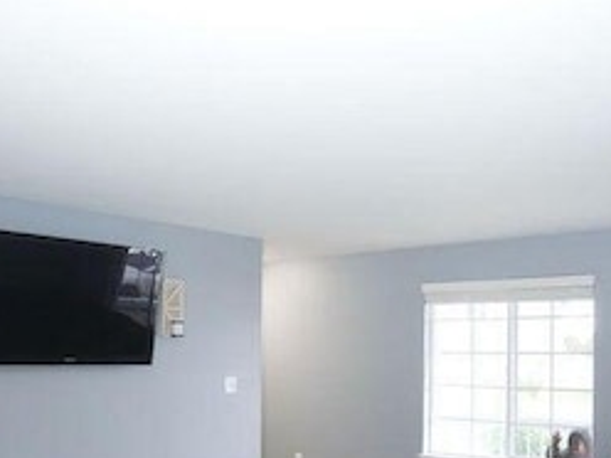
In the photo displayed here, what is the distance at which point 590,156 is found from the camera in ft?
12.6

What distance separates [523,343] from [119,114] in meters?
4.19

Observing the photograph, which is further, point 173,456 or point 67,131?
point 173,456

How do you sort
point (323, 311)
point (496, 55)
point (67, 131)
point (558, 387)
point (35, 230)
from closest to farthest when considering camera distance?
point (496, 55)
point (67, 131)
point (35, 230)
point (558, 387)
point (323, 311)

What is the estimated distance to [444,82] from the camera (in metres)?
2.87

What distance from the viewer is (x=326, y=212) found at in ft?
17.4

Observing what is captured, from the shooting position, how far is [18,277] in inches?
181

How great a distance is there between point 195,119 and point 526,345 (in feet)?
13.0

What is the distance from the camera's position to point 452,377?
6607mm

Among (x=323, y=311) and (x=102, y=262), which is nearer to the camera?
(x=102, y=262)

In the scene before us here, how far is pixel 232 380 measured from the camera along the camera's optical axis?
240 inches

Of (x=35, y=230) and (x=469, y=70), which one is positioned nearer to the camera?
(x=469, y=70)

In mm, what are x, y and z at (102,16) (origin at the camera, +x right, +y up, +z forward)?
(-598, 608, 2359)

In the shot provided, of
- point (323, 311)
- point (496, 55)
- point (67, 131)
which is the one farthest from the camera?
point (323, 311)

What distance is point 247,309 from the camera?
20.7 feet

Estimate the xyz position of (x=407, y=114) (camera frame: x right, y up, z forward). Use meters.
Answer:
(0.41, 0.44, 3.23)

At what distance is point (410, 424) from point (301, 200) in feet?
9.01

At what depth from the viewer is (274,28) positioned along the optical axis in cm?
244

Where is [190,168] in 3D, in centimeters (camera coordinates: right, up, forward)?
(-61, 30, 412)

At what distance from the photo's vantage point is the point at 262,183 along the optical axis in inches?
175

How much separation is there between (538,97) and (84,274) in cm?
309

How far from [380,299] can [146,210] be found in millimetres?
2656

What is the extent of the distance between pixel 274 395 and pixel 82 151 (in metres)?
4.50
